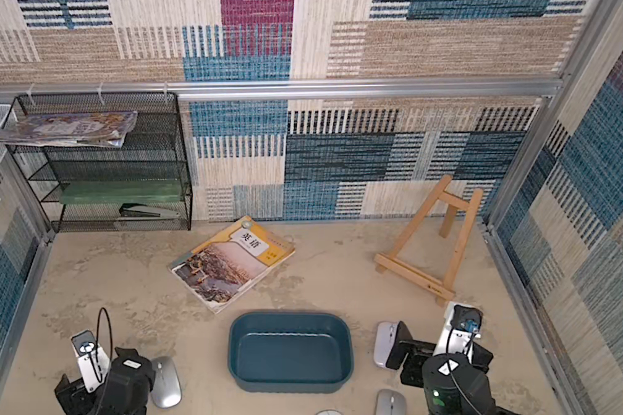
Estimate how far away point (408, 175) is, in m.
1.158
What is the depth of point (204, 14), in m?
0.850
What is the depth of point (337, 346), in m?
0.984
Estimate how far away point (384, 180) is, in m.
1.180
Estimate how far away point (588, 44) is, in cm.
87.8
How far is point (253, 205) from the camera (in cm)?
122.7
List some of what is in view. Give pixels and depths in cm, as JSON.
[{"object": "small wooden easel", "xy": [403, 270], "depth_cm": 106.5}, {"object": "black wire mesh shelf", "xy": [141, 183], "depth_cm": 113.8}, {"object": "black stapler on shelf", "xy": [128, 209], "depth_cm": 111.5}, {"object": "magazine on shelf top", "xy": [102, 128], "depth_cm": 89.2}]
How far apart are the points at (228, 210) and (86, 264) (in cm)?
38.4
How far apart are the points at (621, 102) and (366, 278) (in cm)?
57.3
